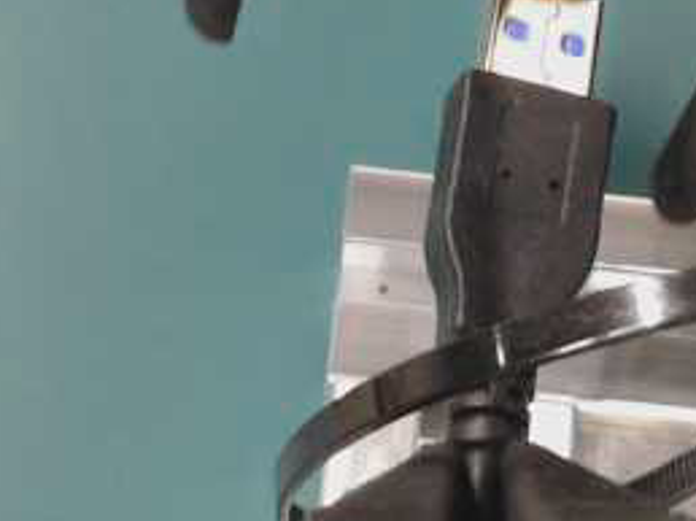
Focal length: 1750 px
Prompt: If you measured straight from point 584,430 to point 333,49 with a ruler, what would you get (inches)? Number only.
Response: 3.1

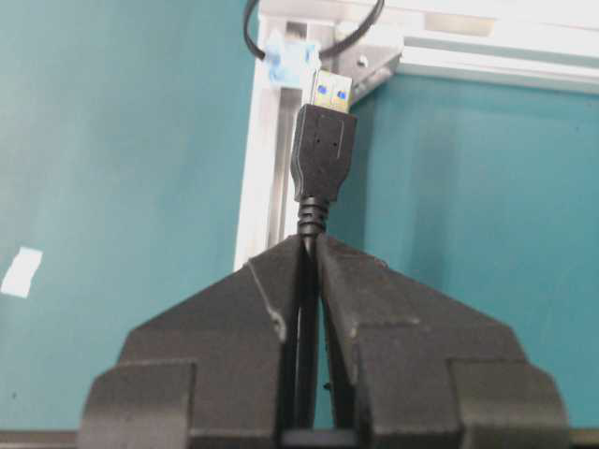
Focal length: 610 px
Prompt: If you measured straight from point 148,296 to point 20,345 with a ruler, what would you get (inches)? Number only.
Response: 1.9

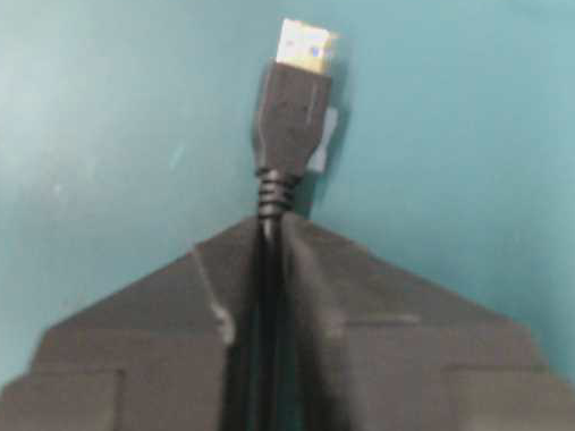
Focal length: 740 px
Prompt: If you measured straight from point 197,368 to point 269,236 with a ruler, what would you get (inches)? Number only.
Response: 2.5

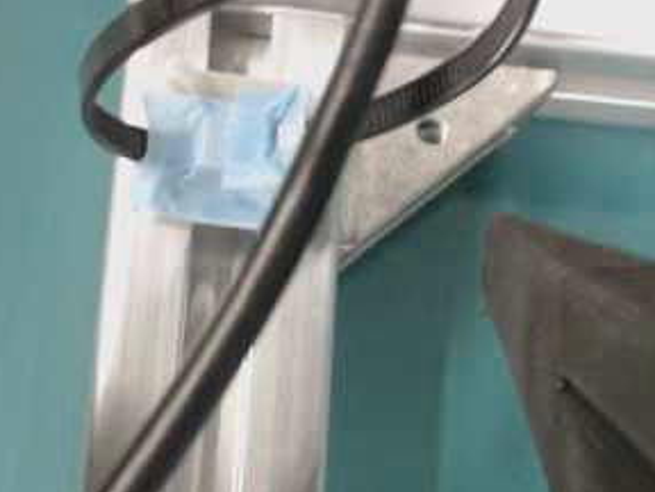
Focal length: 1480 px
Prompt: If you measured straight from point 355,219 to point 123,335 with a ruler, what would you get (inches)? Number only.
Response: 1.3

